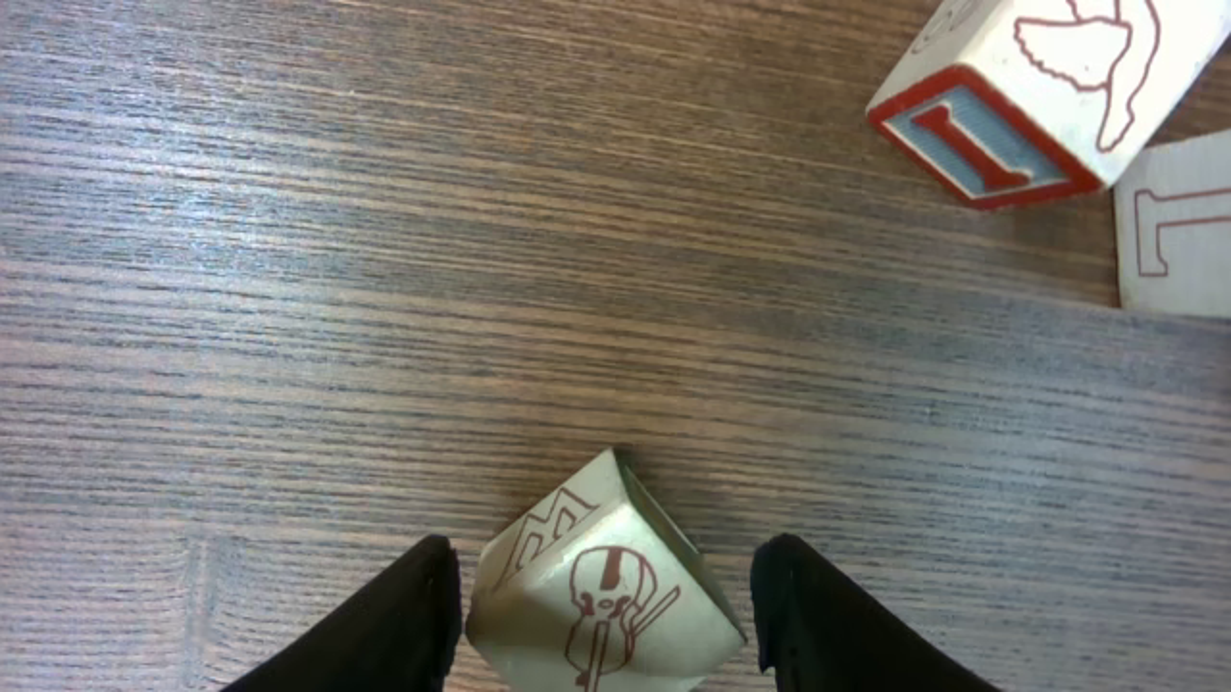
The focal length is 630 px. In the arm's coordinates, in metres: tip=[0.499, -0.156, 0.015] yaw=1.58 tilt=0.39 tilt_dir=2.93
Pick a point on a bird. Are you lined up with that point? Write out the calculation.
Bird: pixel (1091, 49)
Where the gripper would land: (611, 568)
Offset right in the image ≈ 0.065 m
Offset up in the image ≈ 0.076 m
Image right, in the arm's axes = (cos(yaw), sin(yaw)) = (cos(1.58), sin(1.58)) = (-0.009, 1.000)
Image up, in the arm's axes = (-sin(yaw), cos(yaw)) = (-1.000, -0.009)
Move = offset right × image right + offset up × image up = 0.065 × (-0.009, 1.000) + 0.076 × (-1.000, -0.009) = (-0.077, 0.064) m
Target = tip + move = (0.499, -0.156) + (-0.077, 0.064) = (0.422, -0.092) m
Length of the move = √((-0.077)² + 0.064²) = 0.100 m
Lined up (within 0.02 m)? 0.100 ≥ 0.02, so no
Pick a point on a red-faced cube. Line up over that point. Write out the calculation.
Red-faced cube: pixel (1035, 85)
Where the gripper would land: (611, 568)
Offset right in the image ≈ 0.056 m
Offset up in the image ≈ 0.070 m
Image right, in the arm's axes = (cos(yaw), sin(yaw)) = (cos(1.58), sin(1.58)) = (-0.009, 1.000)
Image up, in the arm's axes = (-sin(yaw), cos(yaw)) = (-1.000, -0.009)
Move = offset right × image right + offset up × image up = 0.056 × (-0.009, 1.000) + 0.070 × (-1.000, -0.009) = (-0.071, 0.055) m
Target = tip + move = (0.499, -0.156) + (-0.071, 0.055) = (0.428, -0.101) m
Length of the move = √((-0.071)² + 0.055²) = 0.090 m
Lined up before the move (within 0.02 m)? 0.090 ≥ 0.02, so no
